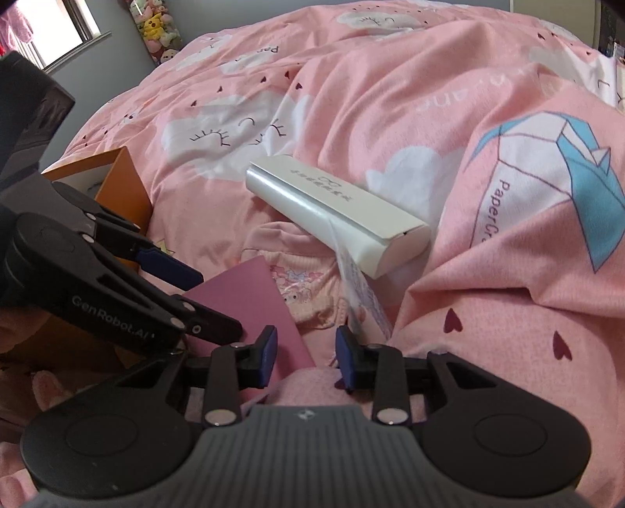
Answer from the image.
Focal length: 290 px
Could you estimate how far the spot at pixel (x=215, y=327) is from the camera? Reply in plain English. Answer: In camera coordinates, the spot at pixel (x=215, y=327) has a depth of 5.8 in.
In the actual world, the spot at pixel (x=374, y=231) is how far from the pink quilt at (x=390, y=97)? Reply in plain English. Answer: The actual distance between the spot at pixel (x=374, y=231) and the pink quilt at (x=390, y=97) is close to 6.0 in.
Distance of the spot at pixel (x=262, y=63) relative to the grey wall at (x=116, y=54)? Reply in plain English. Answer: The segment joining the grey wall at (x=116, y=54) and the spot at pixel (x=262, y=63) has a length of 69.7 in.
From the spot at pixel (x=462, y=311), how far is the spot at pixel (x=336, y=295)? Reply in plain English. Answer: The distance of the spot at pixel (x=462, y=311) from the spot at pixel (x=336, y=295) is about 3.7 in.
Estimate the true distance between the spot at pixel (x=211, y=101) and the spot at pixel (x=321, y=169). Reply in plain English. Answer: The distance from the spot at pixel (x=211, y=101) to the spot at pixel (x=321, y=169) is 9.9 in.
